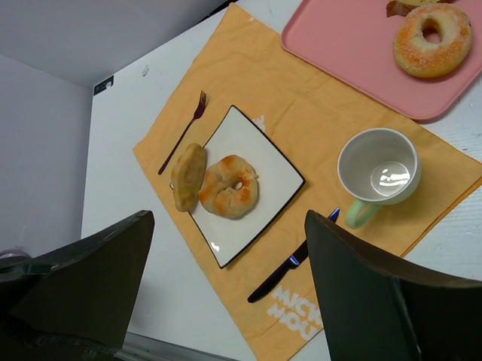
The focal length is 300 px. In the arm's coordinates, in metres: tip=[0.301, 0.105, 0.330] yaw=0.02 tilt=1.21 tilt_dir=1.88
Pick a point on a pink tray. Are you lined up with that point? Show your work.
Pink tray: pixel (339, 45)
Going straight down, the gripper lands at: (374, 240)
Error right in the image ~ -0.022 m
Error up in the image ~ 0.307 m
Image right, in the arm's axes = (cos(yaw), sin(yaw)) = (cos(0.02), sin(0.02)) = (1.000, 0.020)
Image up, in the arm's axes = (-sin(yaw), cos(yaw)) = (-0.020, 1.000)
Move = error right * image right + error up * image up = -0.022 * (1.000, 0.020) + 0.307 * (-0.020, 1.000) = (-0.028, 0.307) m
New position = tip + move = (0.301, 0.105) + (-0.028, 0.307) = (0.273, 0.412) m
Length of the move = sqrt((-0.028)**2 + 0.307**2) = 0.308 m
Lined up (within 0.02 m)? 0.308 >= 0.02, so no
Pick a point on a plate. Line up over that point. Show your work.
Plate: pixel (241, 135)
Going straight down, the gripper lands at: (374, 240)
Error right in the image ~ -0.208 m
Error up in the image ~ 0.193 m
Image right, in the arm's axes = (cos(yaw), sin(yaw)) = (cos(0.02), sin(0.02)) = (1.000, 0.020)
Image up, in the arm's axes = (-sin(yaw), cos(yaw)) = (-0.020, 1.000)
Move = error right * image right + error up * image up = -0.208 * (1.000, 0.020) + 0.193 * (-0.020, 1.000) = (-0.212, 0.189) m
New position = tip + move = (0.301, 0.105) + (-0.212, 0.189) = (0.089, 0.294) m
Length of the move = sqrt((-0.212)**2 + 0.189**2) = 0.284 m
Lined up to begin with (within 0.02 m)? 0.284 >= 0.02, so no
